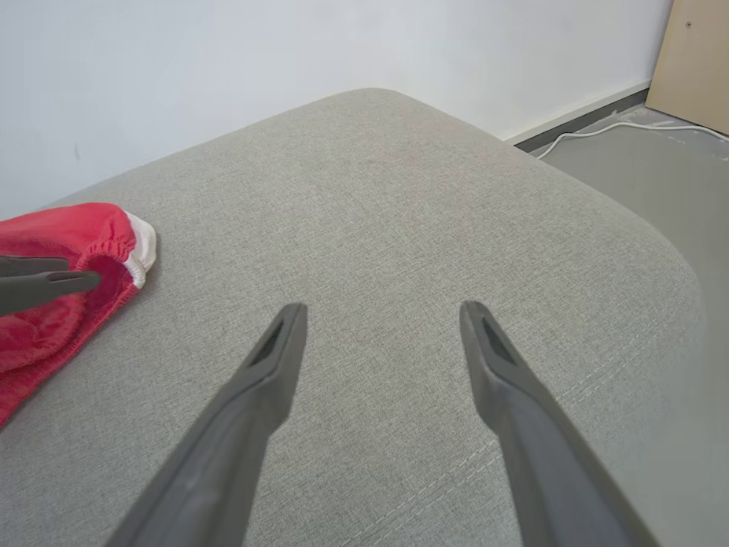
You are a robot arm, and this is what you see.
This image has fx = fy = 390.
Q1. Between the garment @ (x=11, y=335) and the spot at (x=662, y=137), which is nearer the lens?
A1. Of the two, the spot at (x=662, y=137) and the garment @ (x=11, y=335), the one nearest the camera is the garment @ (x=11, y=335).

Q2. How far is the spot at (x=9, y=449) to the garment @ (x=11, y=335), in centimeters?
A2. Between the spot at (x=9, y=449) and the garment @ (x=11, y=335), the distance is 6.4 centimeters.

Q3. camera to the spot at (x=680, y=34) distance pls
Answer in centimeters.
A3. The camera sees the spot at (x=680, y=34) at a depth of 92.1 centimeters.

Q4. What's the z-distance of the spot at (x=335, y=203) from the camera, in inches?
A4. The distance from the camera to the spot at (x=335, y=203) is 12.8 inches.

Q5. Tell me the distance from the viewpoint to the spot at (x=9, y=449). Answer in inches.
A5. The spot at (x=9, y=449) is at a depth of 8.7 inches.

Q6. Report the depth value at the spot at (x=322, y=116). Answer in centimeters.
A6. The spot at (x=322, y=116) has a depth from the camera of 46.9 centimeters.

